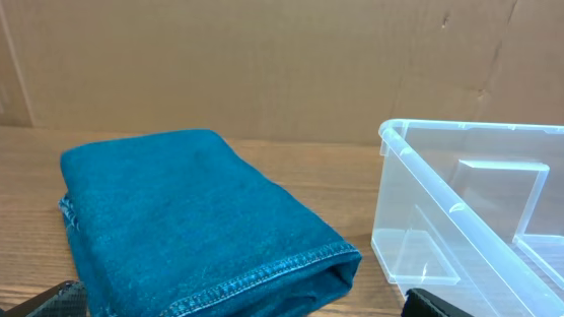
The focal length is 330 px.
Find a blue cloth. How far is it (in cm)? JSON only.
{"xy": [209, 260], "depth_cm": 24.7}
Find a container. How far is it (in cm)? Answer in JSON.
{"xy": [469, 240], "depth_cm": 18.5}
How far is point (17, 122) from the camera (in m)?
0.638
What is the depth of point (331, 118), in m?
0.597
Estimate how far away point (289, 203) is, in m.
0.318
